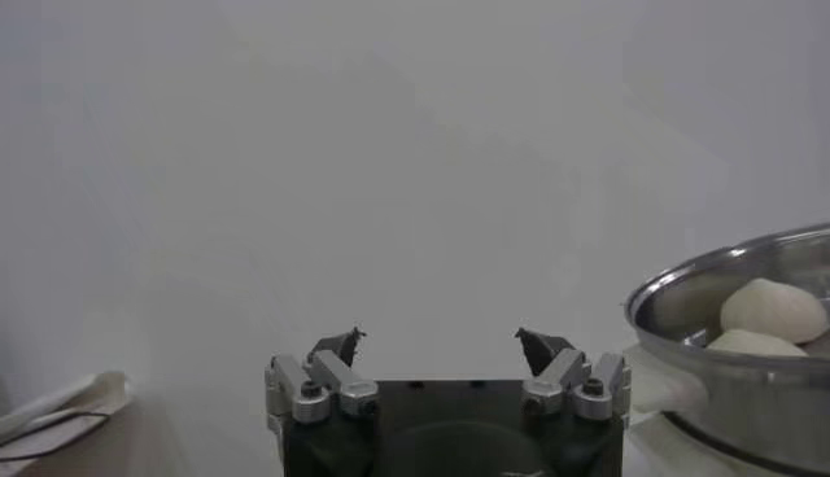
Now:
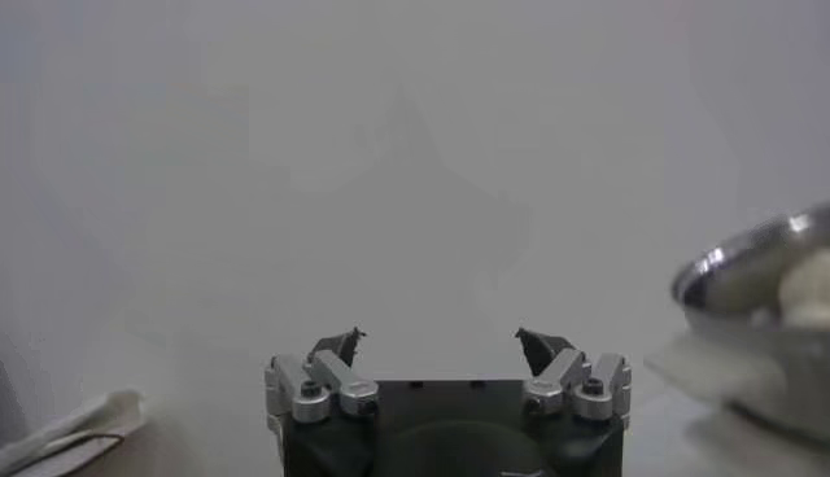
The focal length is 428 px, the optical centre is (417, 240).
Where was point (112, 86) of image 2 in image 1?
[110, 73]
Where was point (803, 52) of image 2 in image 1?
[767, 88]
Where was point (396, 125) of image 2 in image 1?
[387, 130]
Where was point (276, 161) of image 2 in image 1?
[270, 158]
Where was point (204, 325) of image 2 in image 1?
[192, 312]
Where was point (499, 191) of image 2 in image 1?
[482, 199]
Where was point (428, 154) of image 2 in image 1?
[417, 161]
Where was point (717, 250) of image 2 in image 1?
[668, 275]
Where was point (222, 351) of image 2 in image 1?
[208, 338]
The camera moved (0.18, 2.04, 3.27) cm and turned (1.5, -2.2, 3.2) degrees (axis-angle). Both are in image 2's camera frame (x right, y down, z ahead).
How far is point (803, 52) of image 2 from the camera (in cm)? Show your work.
Match in image 1: (767, 88)
Lens distortion: small
With the camera's turn undone = (767, 88) rotated by (-1.5, 2.2, -3.2) degrees = (783, 76)
Parallax in y = 76 − 52 = 24 px
Pixels from centre = 76 − 240 = -164 px
Depth = (focal length × move down − pixels from centre × move ahead) ÷ parallax = (428 × 2.04 − (-164) × 3.27) ÷ 24 = (873.12 − (-536.28)) ÷ 24 = 1409.4 ÷ 24 = 58.7 cm
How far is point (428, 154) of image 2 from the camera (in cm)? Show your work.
Match in image 1: (417, 161)
Lens distortion: small
With the camera's turn undone = (417, 161) rotated by (-1.5, 2.2, -3.2) degrees = (429, 172)
Parallax in y = 172 − 154 = 18 px
Pixels from centre = 172 − 240 = -68 px
Depth = (focal length × move down − pixels from centre × move ahead) ÷ parallax = (428 × 2.04 − (-68) × 3.27) ÷ 18 = (873.12 − (-222.36)) ÷ 18 = 1095.48 ÷ 18 = 60.9 cm
